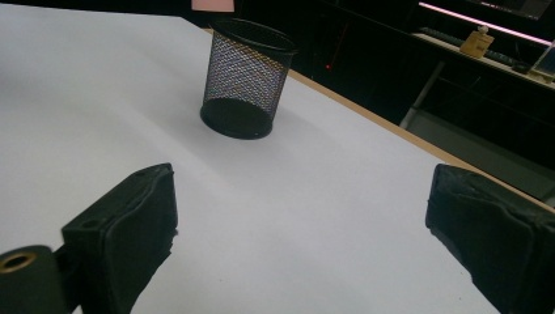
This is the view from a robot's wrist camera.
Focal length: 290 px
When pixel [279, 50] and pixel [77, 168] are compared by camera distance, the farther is pixel [279, 50].
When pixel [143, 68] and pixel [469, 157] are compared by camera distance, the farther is pixel [469, 157].
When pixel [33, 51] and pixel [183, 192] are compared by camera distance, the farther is pixel [33, 51].
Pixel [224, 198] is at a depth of 8.8 inches.
